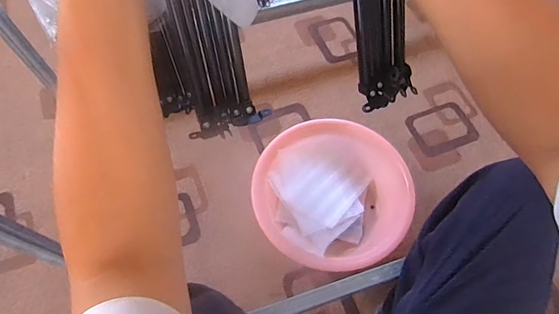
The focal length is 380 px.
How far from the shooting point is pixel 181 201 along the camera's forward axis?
0.974 metres

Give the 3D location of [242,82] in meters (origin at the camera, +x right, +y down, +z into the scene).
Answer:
(-0.032, -0.065, 0.329)

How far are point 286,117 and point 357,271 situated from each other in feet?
1.582

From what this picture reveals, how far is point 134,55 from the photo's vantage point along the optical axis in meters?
0.229

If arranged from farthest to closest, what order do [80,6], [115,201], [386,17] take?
1. [386,17]
2. [115,201]
3. [80,6]

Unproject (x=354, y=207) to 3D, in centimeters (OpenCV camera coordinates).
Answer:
(18.7, 12.4, 93.9)

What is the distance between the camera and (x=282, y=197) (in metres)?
0.907

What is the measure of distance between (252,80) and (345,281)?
66.2 centimetres

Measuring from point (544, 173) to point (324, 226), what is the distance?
0.652 metres

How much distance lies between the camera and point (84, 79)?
21.4cm

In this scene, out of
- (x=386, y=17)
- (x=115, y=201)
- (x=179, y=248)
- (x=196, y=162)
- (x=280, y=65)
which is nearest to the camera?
(x=115, y=201)

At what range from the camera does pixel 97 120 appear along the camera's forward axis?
21.9 cm

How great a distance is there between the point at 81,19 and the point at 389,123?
1.014 metres

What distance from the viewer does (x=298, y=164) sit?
0.925 m

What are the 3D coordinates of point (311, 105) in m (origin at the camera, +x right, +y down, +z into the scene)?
(0.096, -0.154, 1.129)

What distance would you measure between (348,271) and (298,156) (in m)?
0.292

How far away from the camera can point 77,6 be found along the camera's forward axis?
204 millimetres

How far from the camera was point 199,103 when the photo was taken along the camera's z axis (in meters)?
0.329

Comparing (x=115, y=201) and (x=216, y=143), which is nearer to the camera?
(x=115, y=201)

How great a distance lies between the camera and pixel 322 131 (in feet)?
3.063

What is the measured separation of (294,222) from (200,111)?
0.617 metres

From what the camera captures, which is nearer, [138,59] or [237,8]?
[138,59]
